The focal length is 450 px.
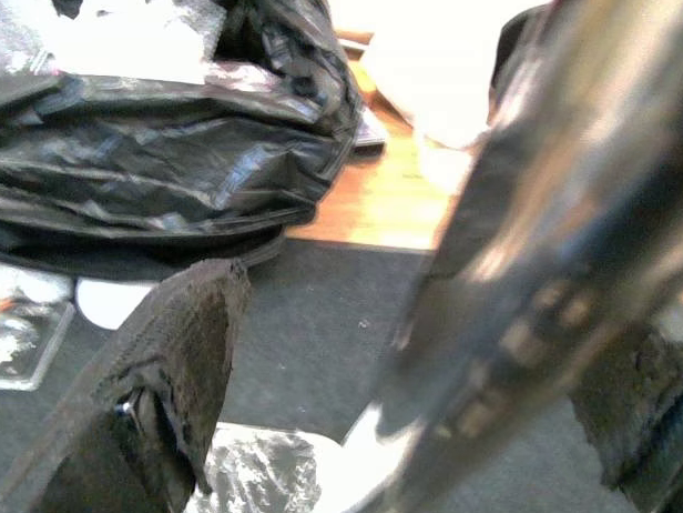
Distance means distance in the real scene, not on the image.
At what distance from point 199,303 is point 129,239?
377 millimetres

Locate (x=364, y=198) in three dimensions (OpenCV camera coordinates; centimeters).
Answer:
(3.6, -9.2, 70.7)

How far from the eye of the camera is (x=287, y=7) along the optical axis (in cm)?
51.4

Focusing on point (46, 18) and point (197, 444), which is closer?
point (197, 444)

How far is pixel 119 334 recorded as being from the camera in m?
0.073

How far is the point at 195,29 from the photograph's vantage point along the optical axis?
1.743 ft

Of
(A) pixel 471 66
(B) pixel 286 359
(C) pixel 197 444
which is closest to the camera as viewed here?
(C) pixel 197 444

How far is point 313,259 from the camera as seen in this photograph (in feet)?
1.935

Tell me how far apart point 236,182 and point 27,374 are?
0.887 feet

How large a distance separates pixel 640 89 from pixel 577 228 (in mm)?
30

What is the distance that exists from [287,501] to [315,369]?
0.170 m

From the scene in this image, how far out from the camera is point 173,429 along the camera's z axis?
2.75 inches

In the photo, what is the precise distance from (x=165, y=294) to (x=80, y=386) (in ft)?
0.065

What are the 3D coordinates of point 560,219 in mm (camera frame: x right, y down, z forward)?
(48, -8, 100)

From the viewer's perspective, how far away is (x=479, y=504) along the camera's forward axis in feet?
1.354

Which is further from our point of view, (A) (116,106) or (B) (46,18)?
(B) (46,18)

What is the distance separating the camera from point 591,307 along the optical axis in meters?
0.093

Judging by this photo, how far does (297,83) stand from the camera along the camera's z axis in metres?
0.461

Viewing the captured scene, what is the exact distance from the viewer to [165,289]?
0.269ft

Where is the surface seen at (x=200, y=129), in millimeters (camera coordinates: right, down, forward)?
(-135, -122, 428)

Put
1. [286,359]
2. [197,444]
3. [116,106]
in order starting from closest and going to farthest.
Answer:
1. [197,444]
2. [116,106]
3. [286,359]

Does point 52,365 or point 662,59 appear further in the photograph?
point 52,365

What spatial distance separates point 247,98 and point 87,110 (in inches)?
5.56
